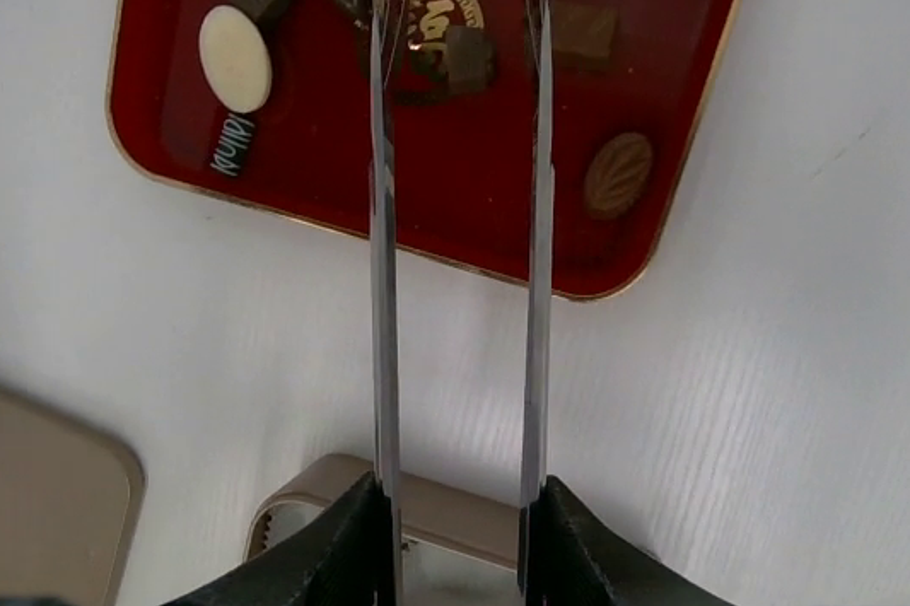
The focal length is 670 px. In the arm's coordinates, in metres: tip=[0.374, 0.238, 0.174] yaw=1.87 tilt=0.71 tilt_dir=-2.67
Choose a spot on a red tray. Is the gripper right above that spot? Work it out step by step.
Red tray: at (463, 149)
Spot straight below the gripper: (517, 386)
Error right in the image ≈ -0.024 m
Error up in the image ≈ 0.102 m
Image right, in the arm's axes = (cos(yaw), sin(yaw)) = (cos(1.87), sin(1.87)) = (-0.295, 0.956)
Image up, in the arm's axes = (-sin(yaw), cos(yaw)) = (-0.956, -0.295)
Move = error right × image right + error up × image up = -0.024 × (-0.295, 0.956) + 0.102 × (-0.956, -0.295) = (-0.090, -0.053) m
Goal = tip + move = (0.374, 0.238) + (-0.090, -0.053) = (0.284, 0.185) m
Distance to move = √((-0.090)² + (-0.053)²) = 0.104 m
Lined up (within 0.02 m)? 0.104 ≥ 0.02, so no
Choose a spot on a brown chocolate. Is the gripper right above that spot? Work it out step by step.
Brown chocolate: at (618, 171)
Spot straight below the gripper: (517, 386)
Error right in the image ≈ 0.040 m
Error up in the image ≈ 0.089 m
Image right, in the arm's axes = (cos(yaw), sin(yaw)) = (cos(1.87), sin(1.87)) = (-0.295, 0.956)
Image up, in the arm's axes = (-sin(yaw), cos(yaw)) = (-0.956, -0.295)
Move = error right × image right + error up × image up = 0.040 × (-0.295, 0.956) + 0.089 × (-0.956, -0.295) = (-0.097, 0.012) m
Goal = tip + move = (0.374, 0.238) + (-0.097, 0.012) = (0.277, 0.250) m
Distance to move = √((-0.097)² + 0.012²) = 0.098 m
Lined up (within 0.02 m)? 0.098 ≥ 0.02, so no
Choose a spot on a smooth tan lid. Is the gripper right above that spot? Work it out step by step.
Smooth tan lid: at (31, 495)
Spot straight below the gripper: (517, 386)
Error right in the image ≈ -0.255 m
Error up in the image ≈ -0.066 m
Image right, in the arm's axes = (cos(yaw), sin(yaw)) = (cos(1.87), sin(1.87)) = (-0.295, 0.956)
Image up, in the arm's axes = (-sin(yaw), cos(yaw)) = (-0.956, -0.295)
Move = error right × image right + error up × image up = -0.255 × (-0.295, 0.956) + (-0.066) × (-0.956, -0.295) = (0.138, -0.224) m
Goal = tip + move = (0.374, 0.238) + (0.138, -0.224) = (0.512, 0.014) m
Distance to move = √(0.138² + (-0.224)²) = 0.263 m
Lined up (within 0.02 m)? 0.263 ≥ 0.02, so no
